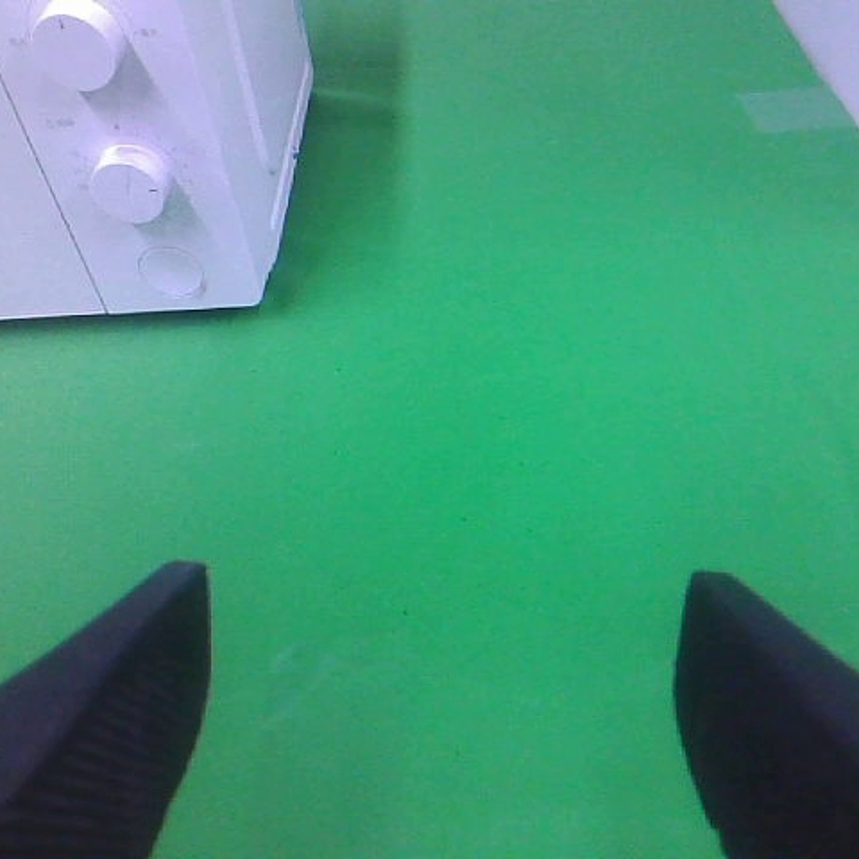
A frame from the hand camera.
<question>what in-plane offset gets the end effector aligned with the microwave at x=93, y=160 in the wrist cam view
No need to be exact. Write numbers in words.</question>
<answer>Left by seventeen centimetres / up by two centimetres.</answer>
<question>Would the microwave at x=93, y=160 remain out ahead of the end effector after it moves 20 centimetres forward?</question>
<answer>Yes.</answer>
